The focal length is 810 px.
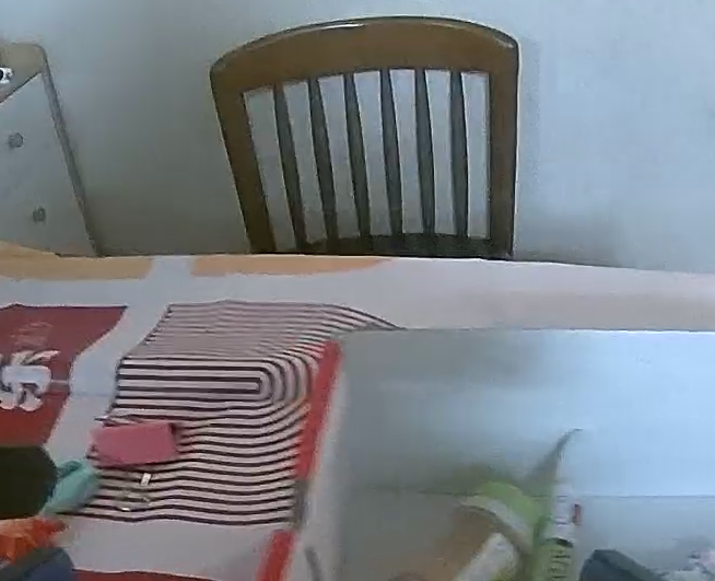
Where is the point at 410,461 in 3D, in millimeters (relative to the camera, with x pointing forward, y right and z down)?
(419, 28, 89)

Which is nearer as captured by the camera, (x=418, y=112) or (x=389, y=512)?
(x=389, y=512)

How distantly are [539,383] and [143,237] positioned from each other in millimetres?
1149

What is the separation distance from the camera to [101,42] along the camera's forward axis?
4.034 ft

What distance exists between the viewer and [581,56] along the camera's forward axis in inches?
44.85

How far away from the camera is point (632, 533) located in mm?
392

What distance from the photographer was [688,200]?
1.236 metres

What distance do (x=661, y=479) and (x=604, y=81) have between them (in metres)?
0.883

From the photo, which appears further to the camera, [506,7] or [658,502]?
[506,7]

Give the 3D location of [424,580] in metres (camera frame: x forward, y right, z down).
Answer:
(0.338, 0.030, 0.126)

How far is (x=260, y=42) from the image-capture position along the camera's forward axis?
3.711 ft

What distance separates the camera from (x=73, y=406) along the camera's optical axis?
0.524m

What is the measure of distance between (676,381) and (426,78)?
2.943ft

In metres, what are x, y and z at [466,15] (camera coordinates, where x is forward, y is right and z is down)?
(1.132, 0.158, -0.401)

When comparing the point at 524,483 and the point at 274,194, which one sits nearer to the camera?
the point at 524,483

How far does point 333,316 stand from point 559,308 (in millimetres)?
159

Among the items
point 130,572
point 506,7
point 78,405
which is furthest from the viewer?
point 506,7

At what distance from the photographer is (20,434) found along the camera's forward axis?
505mm

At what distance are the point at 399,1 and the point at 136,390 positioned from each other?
810 millimetres

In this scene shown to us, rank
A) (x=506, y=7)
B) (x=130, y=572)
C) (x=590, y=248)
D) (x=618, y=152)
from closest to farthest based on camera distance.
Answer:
(x=130, y=572)
(x=506, y=7)
(x=618, y=152)
(x=590, y=248)

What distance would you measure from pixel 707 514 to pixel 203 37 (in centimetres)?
104.8

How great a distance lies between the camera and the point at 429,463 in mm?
417

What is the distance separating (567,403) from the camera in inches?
15.26
